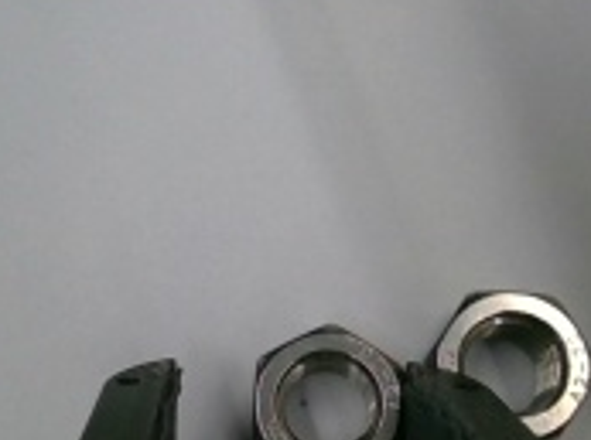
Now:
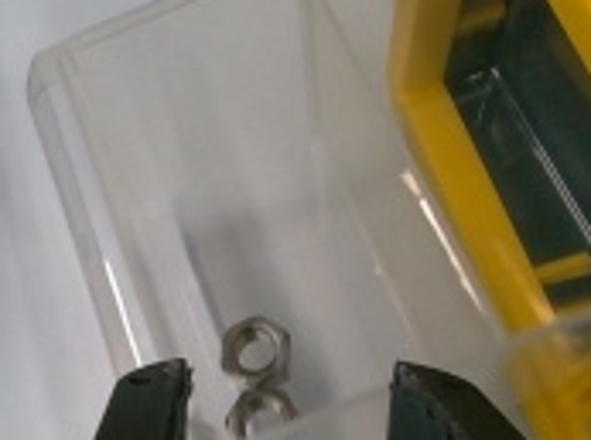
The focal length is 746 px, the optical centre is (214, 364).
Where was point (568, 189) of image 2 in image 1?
out of view
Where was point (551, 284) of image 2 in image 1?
out of view
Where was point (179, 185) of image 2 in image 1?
out of view
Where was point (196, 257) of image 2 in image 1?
out of view
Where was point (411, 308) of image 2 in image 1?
out of view
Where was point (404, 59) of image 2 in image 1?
out of view
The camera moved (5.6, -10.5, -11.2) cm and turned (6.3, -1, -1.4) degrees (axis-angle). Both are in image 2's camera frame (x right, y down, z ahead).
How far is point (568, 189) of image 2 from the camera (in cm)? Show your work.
In image 1: out of view, so can't triangulate
Depth by eye: about 23.3 cm
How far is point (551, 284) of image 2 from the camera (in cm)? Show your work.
In image 1: out of view, so can't triangulate
Depth by eye: about 22.9 cm
